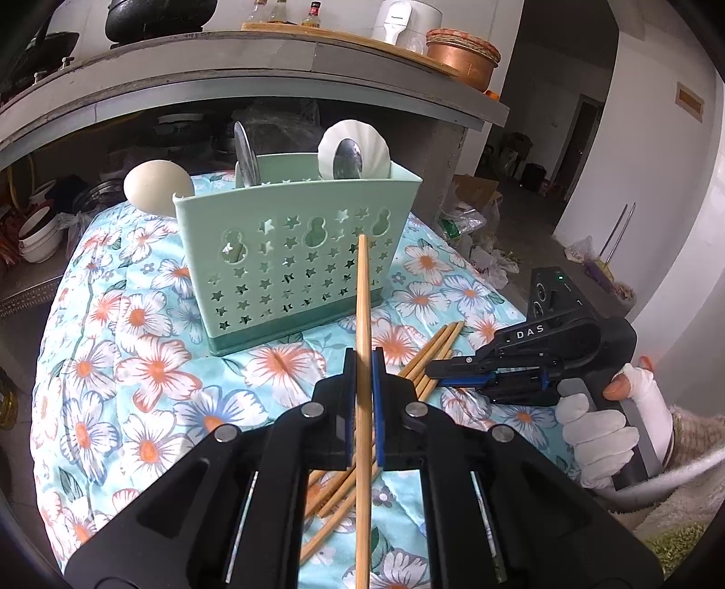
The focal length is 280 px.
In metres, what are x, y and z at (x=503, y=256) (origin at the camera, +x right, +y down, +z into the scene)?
(0.872, -0.202, 1.582)

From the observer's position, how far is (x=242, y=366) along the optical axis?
200 mm

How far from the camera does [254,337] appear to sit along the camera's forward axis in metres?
0.221

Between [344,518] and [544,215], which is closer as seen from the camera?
[344,518]

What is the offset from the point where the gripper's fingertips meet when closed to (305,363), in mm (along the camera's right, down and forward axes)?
(-47, 26, 86)

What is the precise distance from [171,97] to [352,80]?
31.5 cm

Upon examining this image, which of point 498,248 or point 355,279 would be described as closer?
point 355,279

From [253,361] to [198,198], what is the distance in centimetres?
13.3

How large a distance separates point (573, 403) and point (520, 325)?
79 mm

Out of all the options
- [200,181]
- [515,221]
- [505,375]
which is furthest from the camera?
[515,221]

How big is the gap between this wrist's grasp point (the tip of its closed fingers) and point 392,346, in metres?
0.130

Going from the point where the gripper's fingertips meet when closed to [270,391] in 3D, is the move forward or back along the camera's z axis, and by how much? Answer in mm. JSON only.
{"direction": "forward", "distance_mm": 60}

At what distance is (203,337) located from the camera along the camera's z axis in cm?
21.4

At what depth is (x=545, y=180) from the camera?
3.708 meters

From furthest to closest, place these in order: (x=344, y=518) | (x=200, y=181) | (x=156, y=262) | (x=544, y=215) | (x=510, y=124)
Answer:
(x=510, y=124) > (x=544, y=215) > (x=200, y=181) > (x=156, y=262) > (x=344, y=518)

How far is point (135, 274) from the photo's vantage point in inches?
8.95

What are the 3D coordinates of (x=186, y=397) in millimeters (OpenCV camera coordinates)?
(-131, 81, 164)

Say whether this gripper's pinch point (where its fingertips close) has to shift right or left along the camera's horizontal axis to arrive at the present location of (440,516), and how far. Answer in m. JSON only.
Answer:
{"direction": "right", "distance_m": 0.016}

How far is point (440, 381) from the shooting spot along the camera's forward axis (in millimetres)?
227

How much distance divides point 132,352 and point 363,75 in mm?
531

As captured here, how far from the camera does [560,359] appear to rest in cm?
17.0

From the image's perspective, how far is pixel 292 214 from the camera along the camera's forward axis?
170 millimetres

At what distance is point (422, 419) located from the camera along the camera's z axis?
0.245ft

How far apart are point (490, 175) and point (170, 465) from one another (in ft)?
13.962

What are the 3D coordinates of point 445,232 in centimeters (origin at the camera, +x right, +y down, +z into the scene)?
(28.9, -20.1, 95.4)

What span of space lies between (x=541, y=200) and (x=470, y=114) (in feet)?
11.772

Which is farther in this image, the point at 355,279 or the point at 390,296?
the point at 390,296
